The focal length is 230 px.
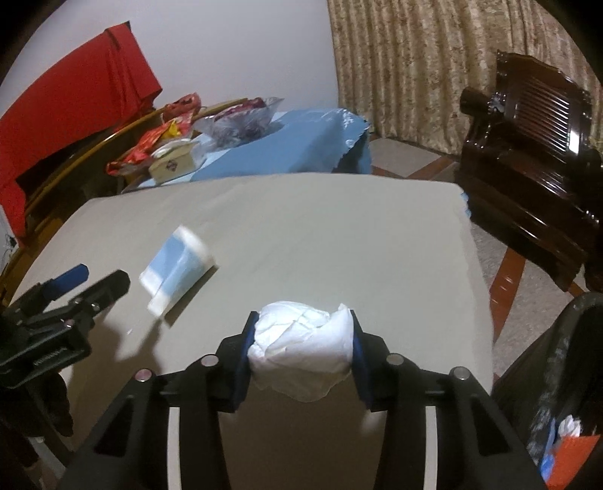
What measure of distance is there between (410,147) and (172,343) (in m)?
2.002

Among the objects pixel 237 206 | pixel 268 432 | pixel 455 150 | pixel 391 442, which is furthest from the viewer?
pixel 455 150

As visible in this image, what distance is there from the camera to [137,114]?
0.775 m

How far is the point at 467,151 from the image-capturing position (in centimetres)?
73.4

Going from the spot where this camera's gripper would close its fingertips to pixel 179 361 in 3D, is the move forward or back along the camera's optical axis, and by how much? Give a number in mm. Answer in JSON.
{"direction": "forward", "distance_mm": 21}

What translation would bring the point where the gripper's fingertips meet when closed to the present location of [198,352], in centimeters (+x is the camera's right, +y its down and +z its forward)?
(-8.1, 3.8, 2.6)

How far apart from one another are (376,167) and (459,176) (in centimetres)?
63.5

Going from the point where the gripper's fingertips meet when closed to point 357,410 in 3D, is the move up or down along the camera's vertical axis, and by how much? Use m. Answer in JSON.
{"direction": "down", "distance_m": 0.055}

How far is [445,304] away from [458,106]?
6.108 feet

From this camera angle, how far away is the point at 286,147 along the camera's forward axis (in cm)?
44.5

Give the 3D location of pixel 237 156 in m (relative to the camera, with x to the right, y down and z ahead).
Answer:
(-0.140, -0.220, 0.460)

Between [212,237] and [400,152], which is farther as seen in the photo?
[400,152]

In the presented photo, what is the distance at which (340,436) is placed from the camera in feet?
0.339

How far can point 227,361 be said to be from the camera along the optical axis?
0.248 feet

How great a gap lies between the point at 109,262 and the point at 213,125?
0.409 metres

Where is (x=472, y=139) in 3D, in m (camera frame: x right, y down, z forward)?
(0.748, -0.514, 0.709)

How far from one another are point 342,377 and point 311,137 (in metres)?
0.505

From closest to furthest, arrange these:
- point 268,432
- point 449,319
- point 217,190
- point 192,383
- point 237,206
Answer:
point 192,383 < point 268,432 < point 449,319 < point 237,206 < point 217,190

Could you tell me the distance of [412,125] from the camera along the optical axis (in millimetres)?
1563

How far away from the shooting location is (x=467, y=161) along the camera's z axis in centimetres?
75.7

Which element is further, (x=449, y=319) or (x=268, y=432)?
(x=449, y=319)

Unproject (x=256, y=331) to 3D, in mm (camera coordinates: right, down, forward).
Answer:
(-20, 33, 98)

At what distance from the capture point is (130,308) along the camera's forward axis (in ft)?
0.648

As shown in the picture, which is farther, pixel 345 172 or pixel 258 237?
pixel 345 172

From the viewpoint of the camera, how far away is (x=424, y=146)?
1600 millimetres

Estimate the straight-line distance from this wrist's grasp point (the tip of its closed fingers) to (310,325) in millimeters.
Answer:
32

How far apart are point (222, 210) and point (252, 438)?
266 mm
